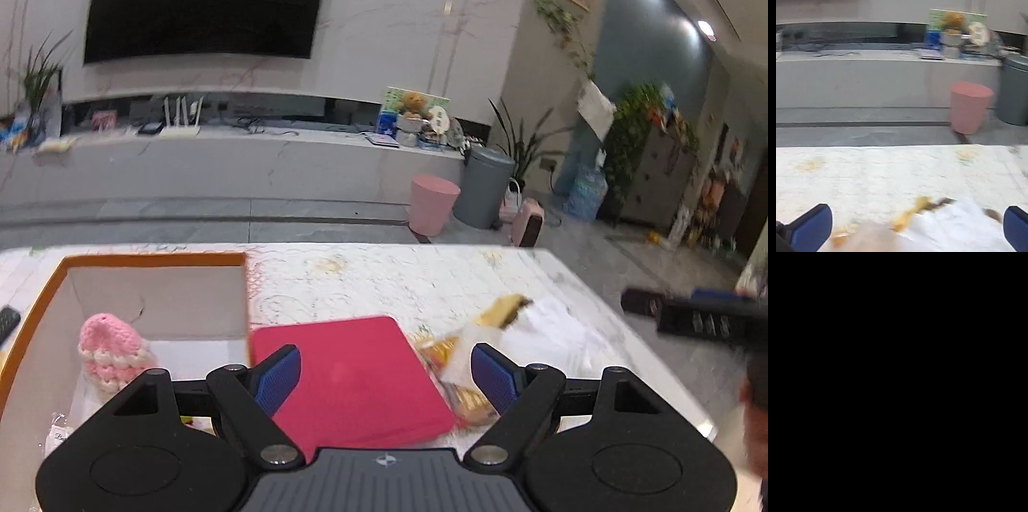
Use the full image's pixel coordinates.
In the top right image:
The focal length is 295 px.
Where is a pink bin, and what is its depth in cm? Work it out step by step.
Pixel: (969, 108)
Opposite edges: (966, 135), (973, 83)
Apparent span = √((973 − 966)² + (135 − 83)²) = 52 px
Real span ≈ 27.7 cm
Distance = focal length × real span ÷ apparent span = 295 × 27.7 ÷ 52 = 157.1 cm
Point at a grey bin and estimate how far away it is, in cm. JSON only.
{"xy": [1020, 92], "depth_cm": 161.7}
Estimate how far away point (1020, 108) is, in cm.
166.3
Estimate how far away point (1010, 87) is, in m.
1.639
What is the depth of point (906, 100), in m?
1.762
